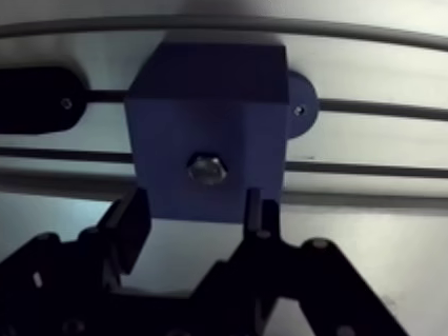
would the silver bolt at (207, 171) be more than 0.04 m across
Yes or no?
no
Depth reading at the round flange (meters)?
0.236 m
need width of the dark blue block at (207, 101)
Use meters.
0.073 m
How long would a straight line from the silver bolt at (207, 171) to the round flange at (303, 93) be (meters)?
0.081 m
